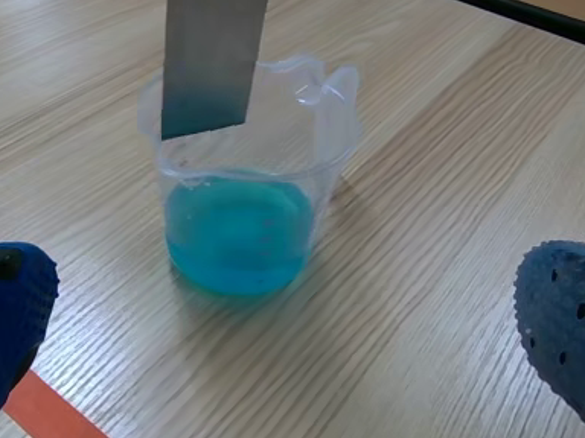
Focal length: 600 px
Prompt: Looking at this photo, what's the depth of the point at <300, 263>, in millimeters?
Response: 300 millimeters.

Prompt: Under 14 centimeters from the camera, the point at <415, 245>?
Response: No.

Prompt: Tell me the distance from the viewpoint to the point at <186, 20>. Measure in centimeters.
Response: 21.2 centimeters.

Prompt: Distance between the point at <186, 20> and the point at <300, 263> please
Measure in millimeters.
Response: 134 millimeters.

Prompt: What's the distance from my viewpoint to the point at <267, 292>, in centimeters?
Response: 29.6 centimeters.

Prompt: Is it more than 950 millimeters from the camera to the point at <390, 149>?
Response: No.

